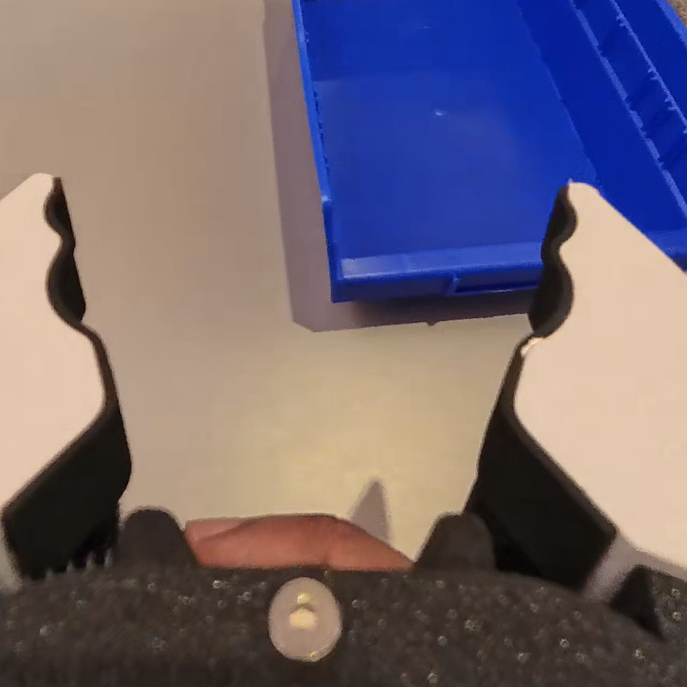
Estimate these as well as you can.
1. Need the closer of the spot at pixel x=391, y=404 and the spot at pixel x=552, y=247 to the camera. Use a full sentence.
Between the spot at pixel x=391, y=404 and the spot at pixel x=552, y=247, the one closer to the camera is the spot at pixel x=552, y=247.
2. Which would the camera see as farther away: the spot at pixel x=316, y=281 or the spot at pixel x=483, y=80? Use a full sentence.
Ranking the spot at pixel x=316, y=281 and the spot at pixel x=483, y=80 by depth, the farther comes out as the spot at pixel x=483, y=80.
3. How far back from the lens is the spot at pixel x=333, y=167? Use a full sentence.
The picture puts the spot at pixel x=333, y=167 at a depth of 37.5 cm.
4. Distance of the spot at pixel x=154, y=85 from camera < 20 cm?
Nope.
5. Can you measure the spot at pixel x=552, y=247 to the spot at pixel x=333, y=167? Use a full sentence.
Taking depth into account, the spot at pixel x=552, y=247 and the spot at pixel x=333, y=167 are 27.6 cm apart.
6. How far does the camera sit from the spot at pixel x=340, y=240? Use a full sentence.
From the viewpoint of this photo, the spot at pixel x=340, y=240 is 35.7 cm away.
